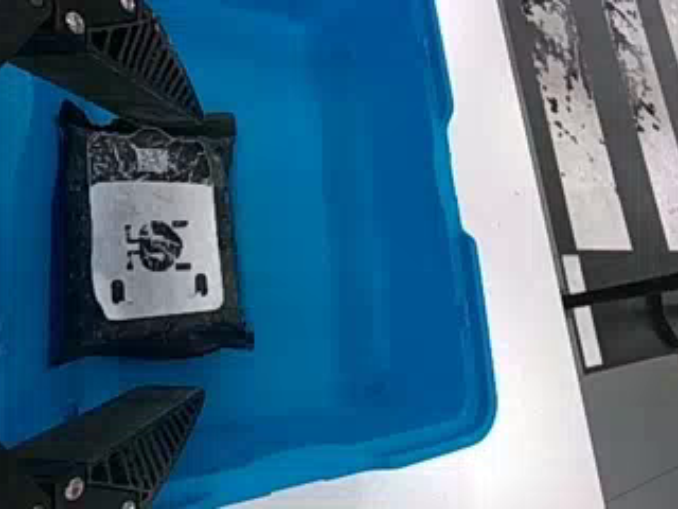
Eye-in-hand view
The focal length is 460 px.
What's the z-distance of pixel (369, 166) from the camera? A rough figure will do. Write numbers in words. thirty-three centimetres
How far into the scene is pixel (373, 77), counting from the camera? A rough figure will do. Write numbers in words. thirty-three centimetres
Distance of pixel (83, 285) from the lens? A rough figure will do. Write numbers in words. twenty-one centimetres
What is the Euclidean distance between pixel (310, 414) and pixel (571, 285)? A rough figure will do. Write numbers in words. one hundred fifty-nine centimetres
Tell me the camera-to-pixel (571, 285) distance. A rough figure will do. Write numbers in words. one hundred sixty-two centimetres
